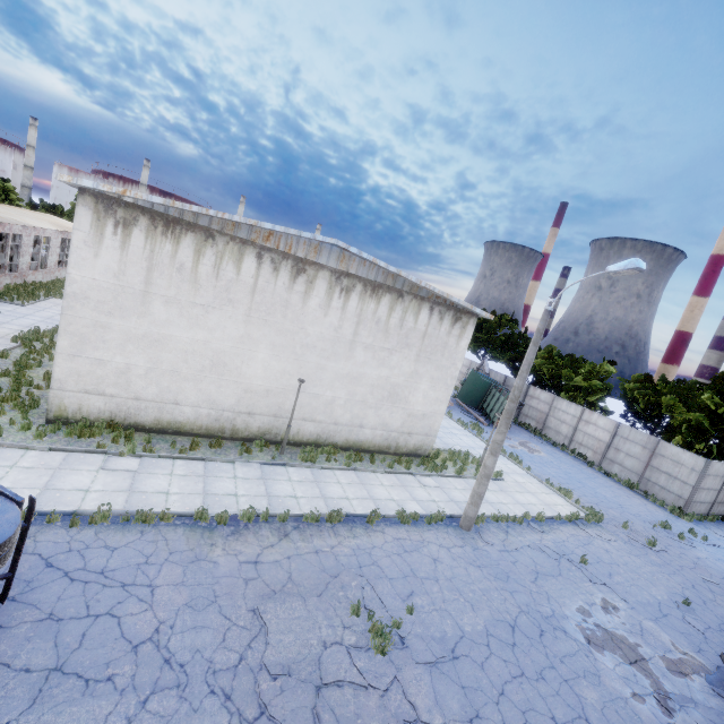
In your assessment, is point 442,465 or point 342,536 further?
point 442,465

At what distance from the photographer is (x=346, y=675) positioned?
282 inches

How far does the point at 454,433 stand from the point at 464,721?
18.7 metres

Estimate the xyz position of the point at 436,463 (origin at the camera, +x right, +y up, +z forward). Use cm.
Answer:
(378, -516, 1845)

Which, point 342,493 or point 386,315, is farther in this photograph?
point 386,315

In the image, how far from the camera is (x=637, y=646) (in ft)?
33.9

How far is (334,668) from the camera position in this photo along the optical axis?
23.9ft

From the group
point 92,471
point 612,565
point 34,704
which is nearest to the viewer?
point 34,704

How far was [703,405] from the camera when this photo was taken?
24.6 m

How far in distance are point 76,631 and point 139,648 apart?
1.19 meters

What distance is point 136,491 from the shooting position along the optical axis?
416 inches

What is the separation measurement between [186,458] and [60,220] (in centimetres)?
5122

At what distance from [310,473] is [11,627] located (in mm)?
9031

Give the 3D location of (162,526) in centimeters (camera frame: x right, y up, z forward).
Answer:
(-528, -436, 958)

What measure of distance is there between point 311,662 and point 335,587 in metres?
1.99

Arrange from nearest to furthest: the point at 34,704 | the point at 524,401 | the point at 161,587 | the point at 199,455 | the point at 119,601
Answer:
1. the point at 34,704
2. the point at 119,601
3. the point at 161,587
4. the point at 199,455
5. the point at 524,401

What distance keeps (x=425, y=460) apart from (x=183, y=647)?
13297mm

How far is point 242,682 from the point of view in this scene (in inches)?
259

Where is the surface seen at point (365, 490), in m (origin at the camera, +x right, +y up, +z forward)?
(0.16, -5.08, 14.34)

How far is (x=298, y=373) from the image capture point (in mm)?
15414

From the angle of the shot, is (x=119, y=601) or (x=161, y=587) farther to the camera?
(x=161, y=587)

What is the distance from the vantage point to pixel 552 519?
1661 cm

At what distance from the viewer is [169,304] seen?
12922mm
